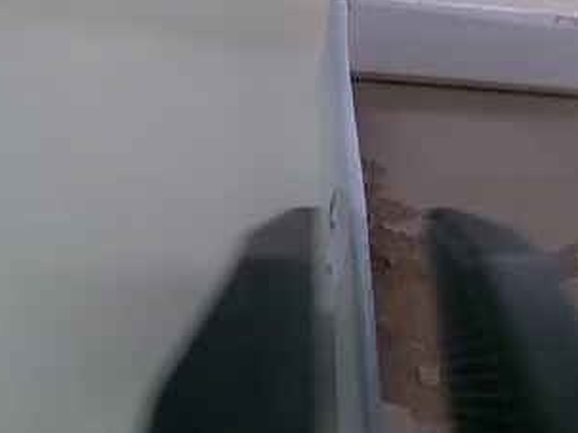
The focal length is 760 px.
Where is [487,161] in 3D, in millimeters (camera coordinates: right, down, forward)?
(37, -10, 139)

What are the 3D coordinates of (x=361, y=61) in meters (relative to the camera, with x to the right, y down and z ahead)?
(0.013, -0.028, 0.136)

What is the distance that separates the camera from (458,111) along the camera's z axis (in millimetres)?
142

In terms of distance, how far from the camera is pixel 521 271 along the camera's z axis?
0.08 metres

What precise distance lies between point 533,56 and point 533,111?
1.2 centimetres

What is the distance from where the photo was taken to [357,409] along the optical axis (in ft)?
0.29

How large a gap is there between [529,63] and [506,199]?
0.089 ft

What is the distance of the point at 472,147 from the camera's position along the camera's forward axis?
0.457 ft

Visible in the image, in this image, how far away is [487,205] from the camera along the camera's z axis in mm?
134

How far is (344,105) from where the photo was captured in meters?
0.12

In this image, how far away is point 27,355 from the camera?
0.353 feet

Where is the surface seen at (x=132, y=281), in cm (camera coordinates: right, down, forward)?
(-2.4, 1.0, 11.5)

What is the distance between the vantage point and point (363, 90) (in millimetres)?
139

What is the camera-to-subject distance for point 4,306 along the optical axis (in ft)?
0.37
